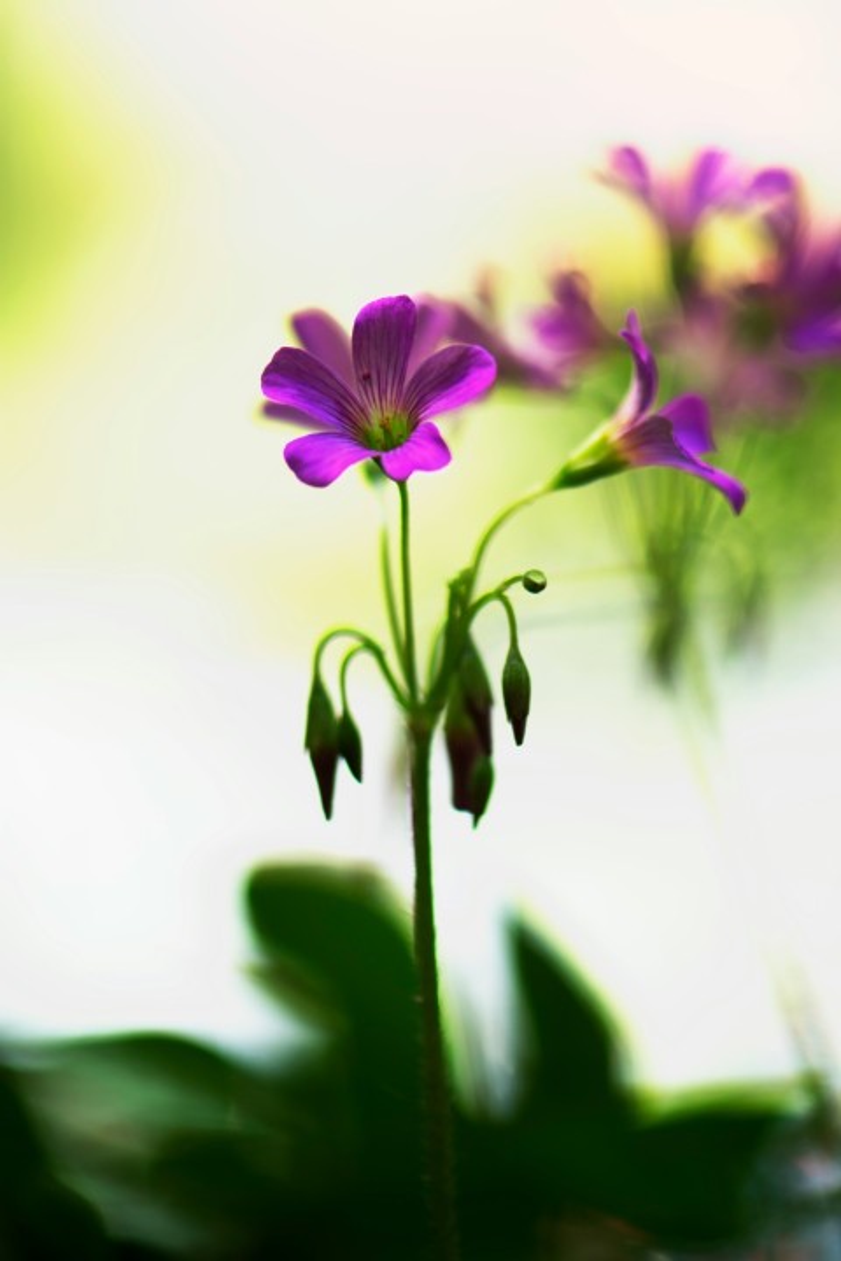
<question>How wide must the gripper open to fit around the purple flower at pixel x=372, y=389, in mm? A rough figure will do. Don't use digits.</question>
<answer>seventeen millimetres</answer>
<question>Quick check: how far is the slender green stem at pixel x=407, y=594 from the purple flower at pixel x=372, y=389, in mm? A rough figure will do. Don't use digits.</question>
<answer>seventeen millimetres</answer>
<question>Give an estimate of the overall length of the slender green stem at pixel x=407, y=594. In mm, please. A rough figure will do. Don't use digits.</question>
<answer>sixteen millimetres</answer>
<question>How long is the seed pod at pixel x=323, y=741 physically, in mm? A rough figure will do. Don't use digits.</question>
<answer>eleven millimetres</answer>
